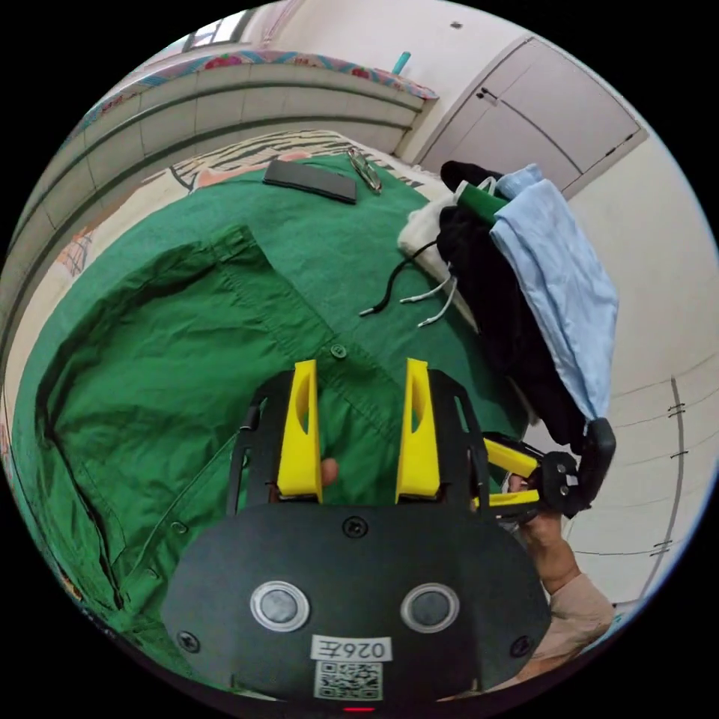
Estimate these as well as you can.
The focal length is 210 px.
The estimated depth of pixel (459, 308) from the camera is 0.320 m.
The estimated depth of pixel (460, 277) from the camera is 0.285 m.
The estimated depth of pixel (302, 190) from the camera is 0.284 m.
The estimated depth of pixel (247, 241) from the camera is 0.205 m.
